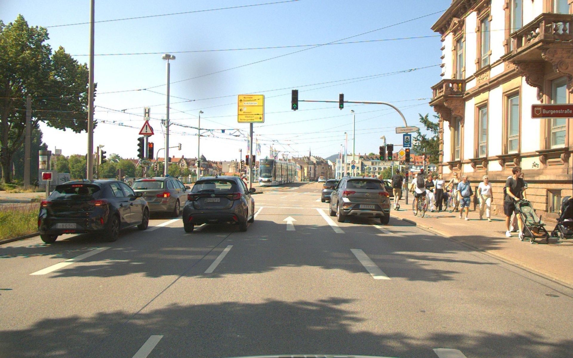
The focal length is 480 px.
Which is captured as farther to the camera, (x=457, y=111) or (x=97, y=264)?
(x=457, y=111)

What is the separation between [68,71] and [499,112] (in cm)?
3436

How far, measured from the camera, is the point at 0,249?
1054 cm

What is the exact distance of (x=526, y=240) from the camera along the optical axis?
39.8 ft

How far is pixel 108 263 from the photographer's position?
865cm

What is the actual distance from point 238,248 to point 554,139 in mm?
12458

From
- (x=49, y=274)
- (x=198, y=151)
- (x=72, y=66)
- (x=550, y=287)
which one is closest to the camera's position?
(x=550, y=287)

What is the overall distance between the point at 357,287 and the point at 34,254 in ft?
22.5

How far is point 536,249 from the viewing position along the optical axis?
420 inches

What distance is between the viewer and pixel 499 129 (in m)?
20.6

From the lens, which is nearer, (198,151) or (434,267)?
(434,267)

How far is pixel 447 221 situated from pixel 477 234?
12.4 feet

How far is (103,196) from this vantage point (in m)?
11.3

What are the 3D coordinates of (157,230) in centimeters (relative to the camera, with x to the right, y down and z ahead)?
(-381, 149, 1371)

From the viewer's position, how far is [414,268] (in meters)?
8.34

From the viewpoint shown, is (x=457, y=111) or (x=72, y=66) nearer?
(x=457, y=111)

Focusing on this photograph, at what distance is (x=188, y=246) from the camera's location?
34.6 ft

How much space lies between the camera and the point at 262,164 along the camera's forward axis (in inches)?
2598

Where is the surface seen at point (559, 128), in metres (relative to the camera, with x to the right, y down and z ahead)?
(9.07, -1.54, 16.27)

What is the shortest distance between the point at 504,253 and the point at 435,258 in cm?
194

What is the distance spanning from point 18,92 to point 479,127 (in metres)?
36.3

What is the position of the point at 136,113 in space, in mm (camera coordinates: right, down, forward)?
(-8031, -3101, 24980)

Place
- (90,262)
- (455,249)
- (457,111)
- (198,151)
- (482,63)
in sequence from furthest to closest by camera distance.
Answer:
(198,151), (457,111), (482,63), (455,249), (90,262)
